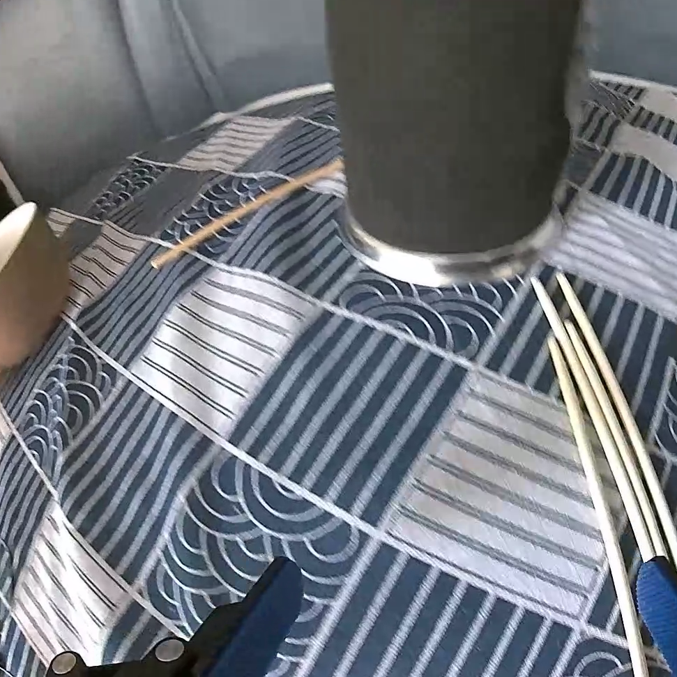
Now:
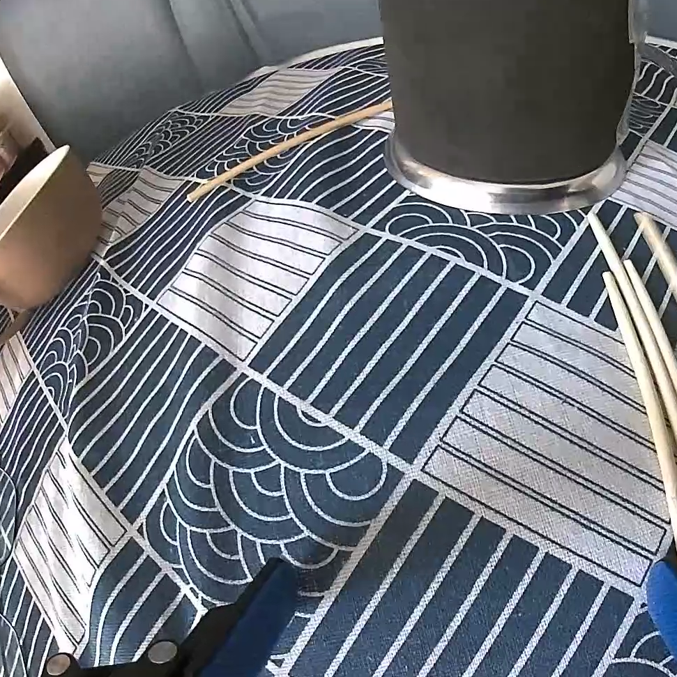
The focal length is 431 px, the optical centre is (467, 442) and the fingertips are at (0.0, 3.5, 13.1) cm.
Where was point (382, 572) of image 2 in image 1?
[358, 620]
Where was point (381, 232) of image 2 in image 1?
[338, 308]
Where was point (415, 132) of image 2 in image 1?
[365, 204]
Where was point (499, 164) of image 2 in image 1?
[444, 235]
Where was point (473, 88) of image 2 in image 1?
[419, 160]
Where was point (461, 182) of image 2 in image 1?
[409, 253]
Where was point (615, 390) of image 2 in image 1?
[552, 452]
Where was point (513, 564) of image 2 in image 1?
[469, 607]
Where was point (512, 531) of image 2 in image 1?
[466, 580]
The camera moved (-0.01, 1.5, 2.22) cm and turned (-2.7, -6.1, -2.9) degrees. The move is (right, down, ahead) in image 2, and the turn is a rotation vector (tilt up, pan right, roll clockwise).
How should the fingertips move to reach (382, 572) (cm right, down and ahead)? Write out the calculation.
In image 1: (358, 620)
Lens distortion: too large to triangulate
Depth ≈ 11.6 cm
Right of the camera ≈ -2.4 cm
Down from the camera ≈ 3.7 cm
From the fingertips = (right, down, depth) − fingertips = (-2.4, 3.7, 11.6) − (0.0, 3.5, 13.1) = (-2.4, 0.2, -1.5) cm
Is that point where the fingertips would close? maybe
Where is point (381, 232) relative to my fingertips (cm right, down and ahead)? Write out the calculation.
In image 1: (338, 308)
Lens distortion: too large to triangulate
Depth ≈ 15.7 cm
Right of the camera ≈ -3.5 cm
Down from the camera ≈ -8.5 cm
From the fingertips = (right, down, depth) − fingertips = (-3.5, -8.5, 15.7) − (0.0, 3.5, 13.1) = (-3.5, -12.0, 2.6) cm
Is that point where the fingertips would close? no
